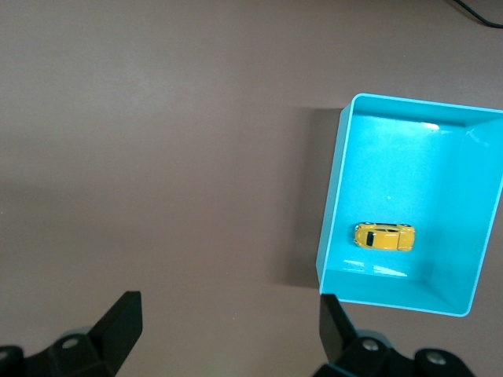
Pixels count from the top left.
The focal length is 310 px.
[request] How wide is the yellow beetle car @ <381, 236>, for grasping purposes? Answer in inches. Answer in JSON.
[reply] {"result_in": 1.9}
